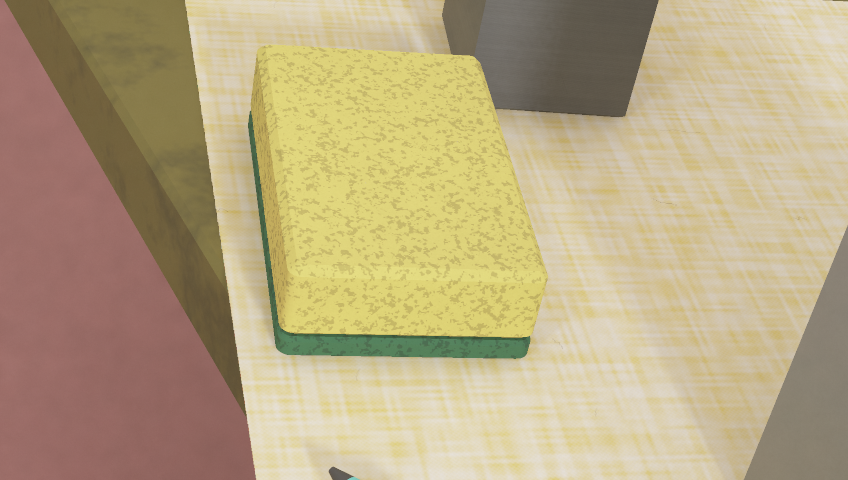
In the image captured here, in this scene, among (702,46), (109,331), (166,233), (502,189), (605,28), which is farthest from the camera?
(109,331)

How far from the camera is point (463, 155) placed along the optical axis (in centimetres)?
42.5

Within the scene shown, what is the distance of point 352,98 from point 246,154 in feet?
0.12

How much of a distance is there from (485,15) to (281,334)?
0.12m

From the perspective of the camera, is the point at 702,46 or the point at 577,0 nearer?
the point at 577,0

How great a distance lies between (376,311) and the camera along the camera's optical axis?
15.41 inches

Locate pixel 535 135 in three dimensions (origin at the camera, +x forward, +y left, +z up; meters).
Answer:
(0.486, -0.032, 0.030)

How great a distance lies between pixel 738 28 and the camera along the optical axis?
1.816 feet

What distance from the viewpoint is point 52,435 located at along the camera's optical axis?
61.31 inches

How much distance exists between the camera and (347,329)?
1.292 ft

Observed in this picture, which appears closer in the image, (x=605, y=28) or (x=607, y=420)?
(x=607, y=420)

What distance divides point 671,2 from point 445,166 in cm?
17.0

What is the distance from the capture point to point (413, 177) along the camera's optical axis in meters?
0.41

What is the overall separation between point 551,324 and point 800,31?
188mm

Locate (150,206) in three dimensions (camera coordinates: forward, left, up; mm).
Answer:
(454, 73, 9)

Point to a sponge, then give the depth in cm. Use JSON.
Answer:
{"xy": [389, 207], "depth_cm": 40.3}

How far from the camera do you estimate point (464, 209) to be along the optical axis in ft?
1.34

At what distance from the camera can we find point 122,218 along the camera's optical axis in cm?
181.6
